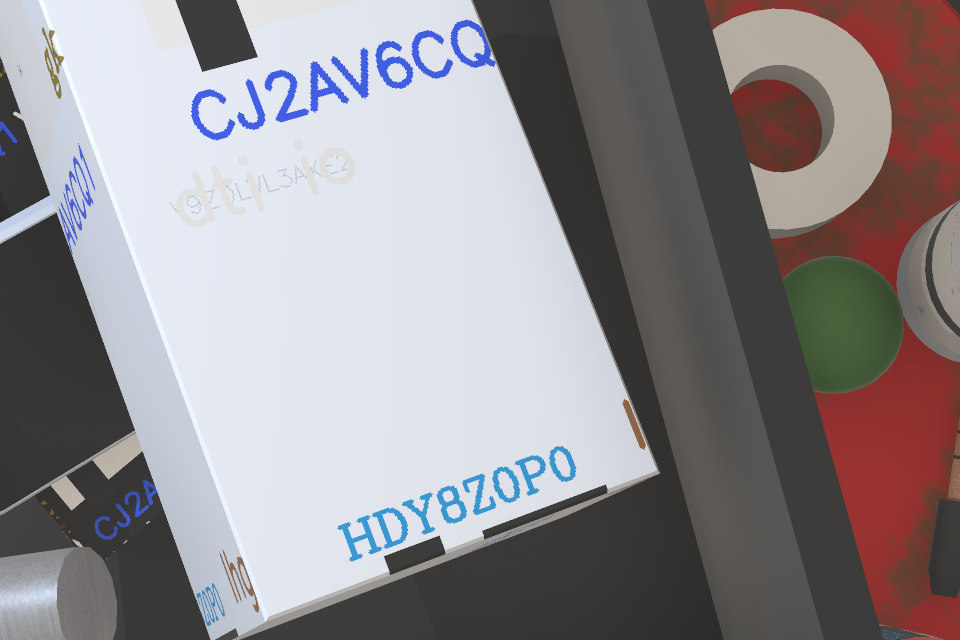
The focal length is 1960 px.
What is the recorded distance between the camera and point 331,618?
572 mm

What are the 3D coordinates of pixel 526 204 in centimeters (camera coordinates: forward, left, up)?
(44.7, -1.1, 2.6)

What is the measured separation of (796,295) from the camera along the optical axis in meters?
0.553

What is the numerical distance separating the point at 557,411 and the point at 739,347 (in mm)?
45

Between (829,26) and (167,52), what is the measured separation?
226 mm

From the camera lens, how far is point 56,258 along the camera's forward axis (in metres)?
0.490

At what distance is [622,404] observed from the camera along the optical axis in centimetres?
44.2

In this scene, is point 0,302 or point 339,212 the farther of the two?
point 0,302

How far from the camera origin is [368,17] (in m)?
0.447

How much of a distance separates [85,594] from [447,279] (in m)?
0.111

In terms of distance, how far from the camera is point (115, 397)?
512 millimetres

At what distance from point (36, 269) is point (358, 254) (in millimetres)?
100

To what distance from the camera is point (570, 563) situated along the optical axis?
1.885 feet

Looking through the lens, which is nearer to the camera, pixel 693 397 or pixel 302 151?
pixel 302 151

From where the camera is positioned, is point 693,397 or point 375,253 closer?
point 375,253

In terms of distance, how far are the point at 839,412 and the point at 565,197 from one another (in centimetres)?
10.4

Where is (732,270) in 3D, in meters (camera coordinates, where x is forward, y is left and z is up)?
(0.416, -0.054, 0.010)

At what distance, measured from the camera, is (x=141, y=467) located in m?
0.532

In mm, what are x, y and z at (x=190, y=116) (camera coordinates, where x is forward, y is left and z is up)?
(429, 63, 45)

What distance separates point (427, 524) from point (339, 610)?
15.9cm

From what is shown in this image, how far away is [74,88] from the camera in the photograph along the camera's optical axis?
1.387 feet
